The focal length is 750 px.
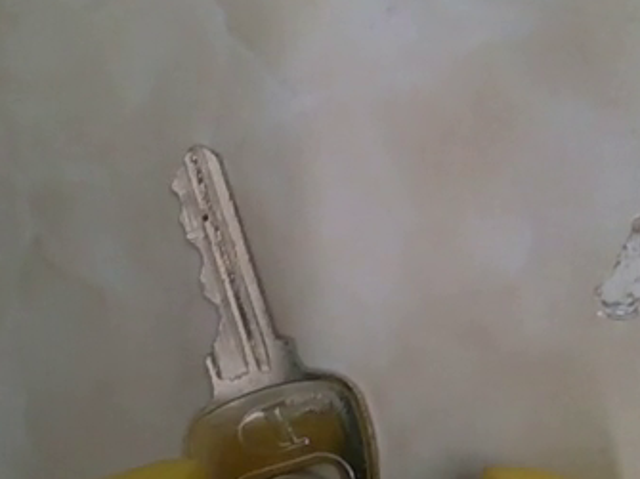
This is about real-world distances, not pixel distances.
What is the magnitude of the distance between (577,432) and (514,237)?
2.5cm

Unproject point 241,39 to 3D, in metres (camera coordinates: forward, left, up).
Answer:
(0.102, 0.011, 0.027)

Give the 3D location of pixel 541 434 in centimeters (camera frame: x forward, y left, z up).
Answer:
(9.3, -2.8, -2.4)

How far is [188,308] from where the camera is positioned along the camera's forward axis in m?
0.103

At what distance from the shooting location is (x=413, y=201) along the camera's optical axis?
0.318 ft

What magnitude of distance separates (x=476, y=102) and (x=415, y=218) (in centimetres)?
1.7

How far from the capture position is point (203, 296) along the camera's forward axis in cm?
10.3

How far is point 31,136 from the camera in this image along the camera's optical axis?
0.357 ft

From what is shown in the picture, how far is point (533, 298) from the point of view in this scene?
93 millimetres

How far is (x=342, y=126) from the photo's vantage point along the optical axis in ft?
0.324

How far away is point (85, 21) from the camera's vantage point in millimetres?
107

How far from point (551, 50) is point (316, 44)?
0.030 meters

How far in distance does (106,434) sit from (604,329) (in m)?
0.068

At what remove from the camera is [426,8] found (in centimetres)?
9.7

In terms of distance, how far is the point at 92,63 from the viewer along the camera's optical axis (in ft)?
0.351

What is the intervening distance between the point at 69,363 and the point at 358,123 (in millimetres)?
53

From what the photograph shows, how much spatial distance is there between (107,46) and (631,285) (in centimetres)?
7.7

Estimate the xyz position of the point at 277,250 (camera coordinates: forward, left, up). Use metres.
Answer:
(0.101, 0.006, -0.002)
